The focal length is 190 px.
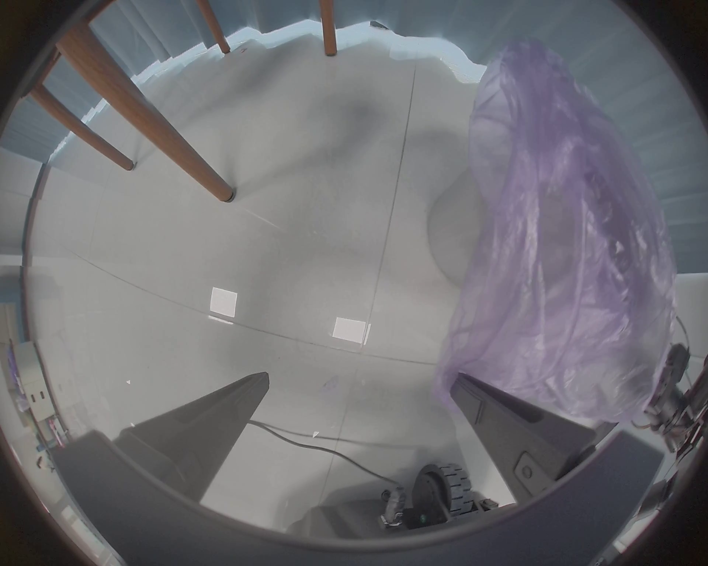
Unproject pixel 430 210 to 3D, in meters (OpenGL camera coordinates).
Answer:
(0.127, 0.123, -0.293)

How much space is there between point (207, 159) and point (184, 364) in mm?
396

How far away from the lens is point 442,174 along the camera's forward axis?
0.292 meters

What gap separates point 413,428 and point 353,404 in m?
0.132

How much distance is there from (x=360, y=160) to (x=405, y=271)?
0.199m

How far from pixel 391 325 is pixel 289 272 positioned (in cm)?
17.8

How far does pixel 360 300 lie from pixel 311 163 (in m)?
0.237

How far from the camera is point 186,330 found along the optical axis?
27.7cm

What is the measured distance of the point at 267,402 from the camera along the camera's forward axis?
0.947 feet

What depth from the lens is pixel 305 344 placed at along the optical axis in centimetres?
28.9

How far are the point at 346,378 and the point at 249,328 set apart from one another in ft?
0.585

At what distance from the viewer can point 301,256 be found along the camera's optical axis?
284 millimetres

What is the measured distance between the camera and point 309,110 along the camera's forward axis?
0.890 ft

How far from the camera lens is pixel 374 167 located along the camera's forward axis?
0.285 m

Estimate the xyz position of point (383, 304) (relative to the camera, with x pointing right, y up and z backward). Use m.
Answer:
(0.046, -0.033, -0.294)

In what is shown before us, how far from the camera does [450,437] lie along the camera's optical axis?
30.6 centimetres

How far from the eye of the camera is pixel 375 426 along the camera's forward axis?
298 millimetres

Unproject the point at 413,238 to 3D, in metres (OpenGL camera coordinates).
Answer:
(0.096, 0.072, -0.293)
